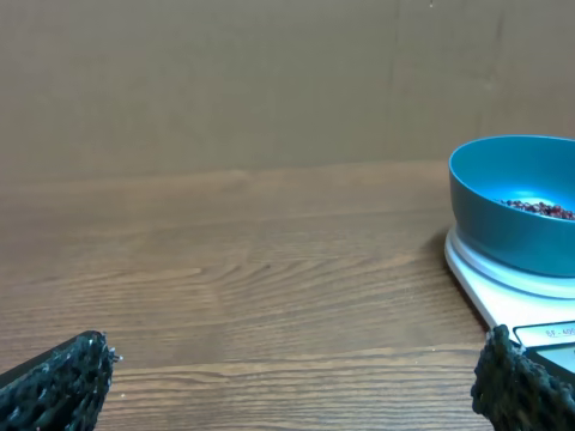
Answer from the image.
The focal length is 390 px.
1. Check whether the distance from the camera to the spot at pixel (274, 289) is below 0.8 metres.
yes
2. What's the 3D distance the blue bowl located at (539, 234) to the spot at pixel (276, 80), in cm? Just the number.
40.2
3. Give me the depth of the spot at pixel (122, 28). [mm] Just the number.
514
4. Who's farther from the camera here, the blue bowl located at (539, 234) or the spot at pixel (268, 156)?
spot at pixel (268, 156)
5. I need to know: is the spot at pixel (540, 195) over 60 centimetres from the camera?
no
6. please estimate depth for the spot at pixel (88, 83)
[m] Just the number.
0.550
